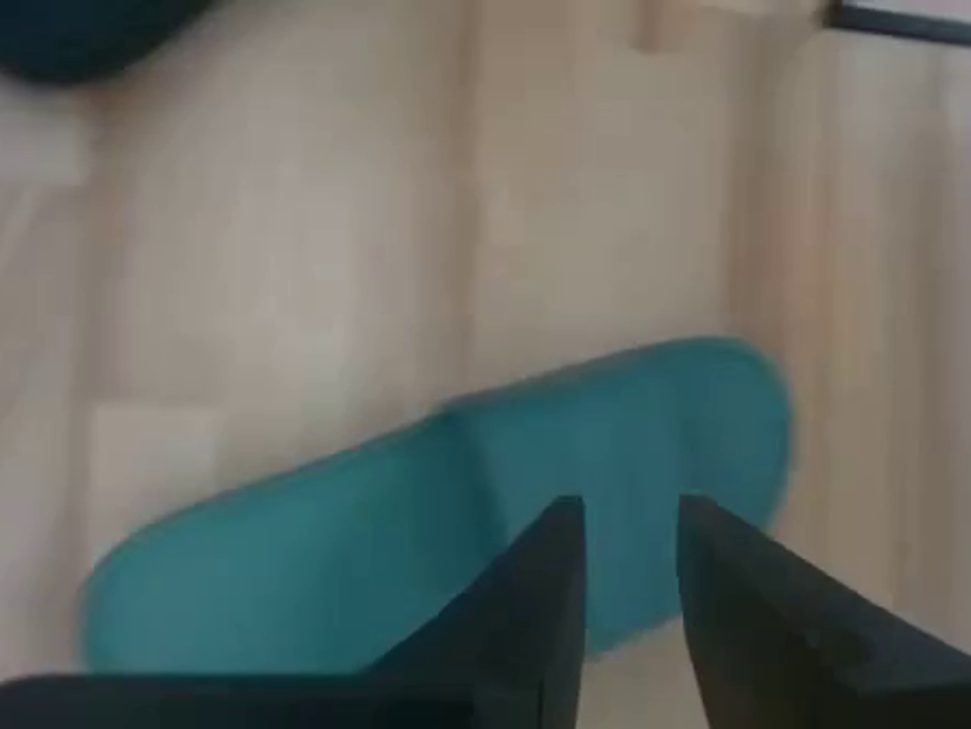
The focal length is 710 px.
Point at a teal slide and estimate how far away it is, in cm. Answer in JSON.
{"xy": [289, 577], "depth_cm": 23.9}
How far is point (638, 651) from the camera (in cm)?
29.7
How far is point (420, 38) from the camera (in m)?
0.28
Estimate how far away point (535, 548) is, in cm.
8.5
